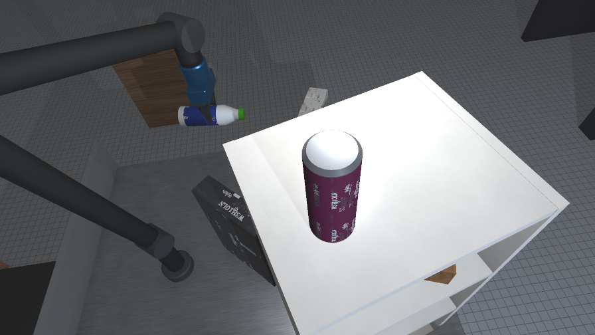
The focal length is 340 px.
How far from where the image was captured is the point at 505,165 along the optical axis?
43.1 centimetres

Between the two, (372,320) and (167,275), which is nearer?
(372,320)

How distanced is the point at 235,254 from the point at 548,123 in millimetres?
2278

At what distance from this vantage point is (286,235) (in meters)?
0.40

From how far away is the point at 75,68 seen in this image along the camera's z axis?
53.5 centimetres

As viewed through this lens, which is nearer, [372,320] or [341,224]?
[341,224]

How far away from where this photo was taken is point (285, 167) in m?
0.46

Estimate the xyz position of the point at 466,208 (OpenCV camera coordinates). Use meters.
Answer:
(0.197, 0.048, 0.400)

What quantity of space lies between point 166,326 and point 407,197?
822mm

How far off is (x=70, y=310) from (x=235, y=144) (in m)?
0.81

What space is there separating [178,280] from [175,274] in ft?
0.09

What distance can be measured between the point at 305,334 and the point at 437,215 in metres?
0.20

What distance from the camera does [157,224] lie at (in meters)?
1.14

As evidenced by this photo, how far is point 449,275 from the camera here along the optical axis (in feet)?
1.69

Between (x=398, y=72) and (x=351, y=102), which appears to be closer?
(x=351, y=102)

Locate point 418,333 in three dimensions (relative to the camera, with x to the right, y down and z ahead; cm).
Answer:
(30.5, 41.8, 86.4)

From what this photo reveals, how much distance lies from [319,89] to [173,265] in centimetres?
65.1

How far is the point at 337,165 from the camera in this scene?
284mm

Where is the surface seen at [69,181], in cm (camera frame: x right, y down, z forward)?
(-40.1, 2.5, 60.3)

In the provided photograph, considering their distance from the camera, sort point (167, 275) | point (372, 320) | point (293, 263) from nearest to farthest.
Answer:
point (293, 263) < point (372, 320) < point (167, 275)

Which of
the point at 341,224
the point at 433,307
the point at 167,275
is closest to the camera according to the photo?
the point at 341,224

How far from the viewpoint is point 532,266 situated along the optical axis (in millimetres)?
1709

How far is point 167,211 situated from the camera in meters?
1.17
